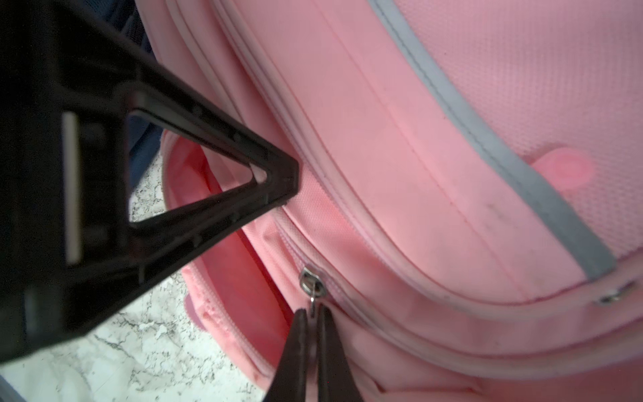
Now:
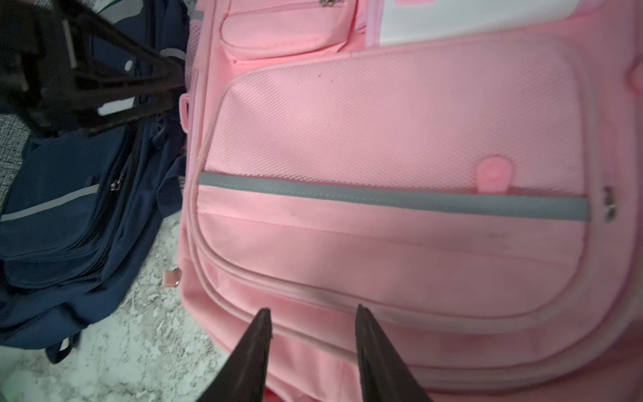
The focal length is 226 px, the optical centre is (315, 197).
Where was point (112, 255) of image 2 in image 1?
hidden
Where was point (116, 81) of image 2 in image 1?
moved
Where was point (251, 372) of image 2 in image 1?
on the gripper
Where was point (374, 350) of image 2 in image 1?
on the gripper
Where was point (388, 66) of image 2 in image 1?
out of view
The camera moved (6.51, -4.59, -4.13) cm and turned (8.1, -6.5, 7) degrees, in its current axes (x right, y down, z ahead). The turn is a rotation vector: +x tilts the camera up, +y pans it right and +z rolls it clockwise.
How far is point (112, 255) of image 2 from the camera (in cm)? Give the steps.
Same point in image 1: hidden, so can't triangulate
Depth by eye ≈ 23.1 cm
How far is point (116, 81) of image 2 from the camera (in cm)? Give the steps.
Same point in image 1: it moved, so can't triangulate
Depth by eye ≈ 14.8 cm
